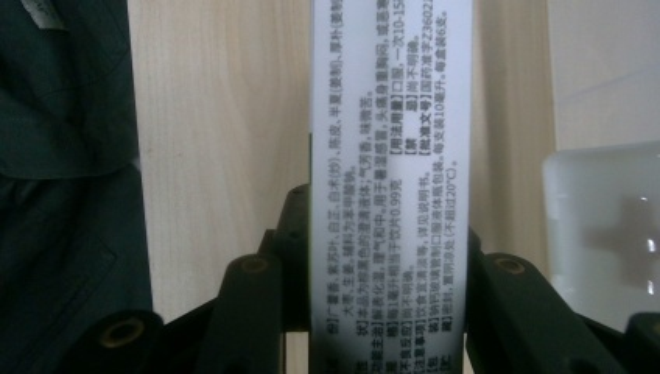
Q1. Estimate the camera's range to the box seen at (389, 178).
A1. It's roughly 2.4 in from the lens.

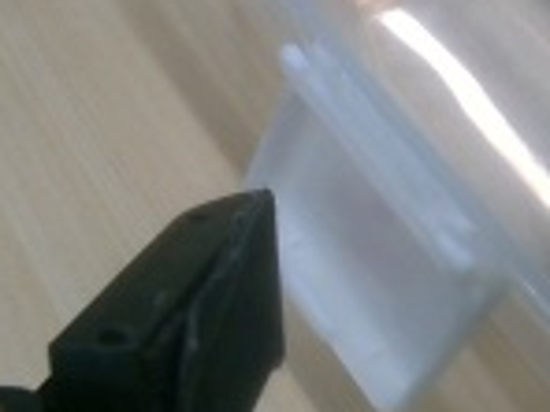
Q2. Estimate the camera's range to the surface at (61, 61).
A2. It's roughly 12.4 in from the lens.

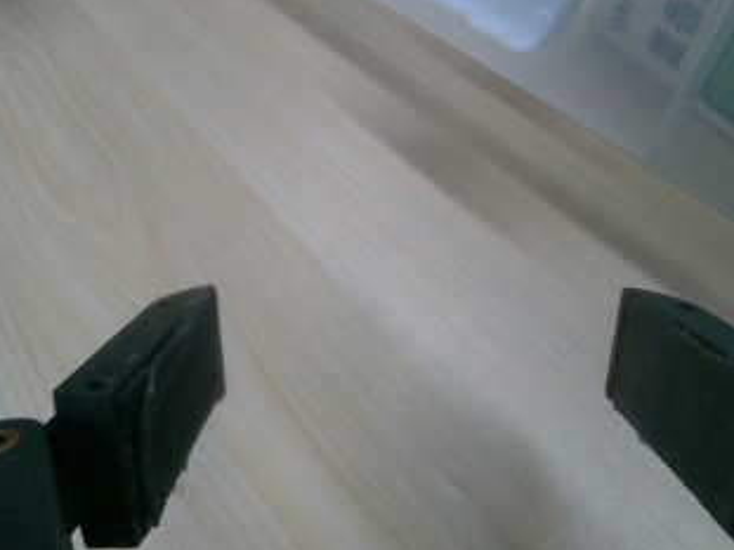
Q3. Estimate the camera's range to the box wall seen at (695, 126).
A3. It's roughly 7.2 in from the lens.

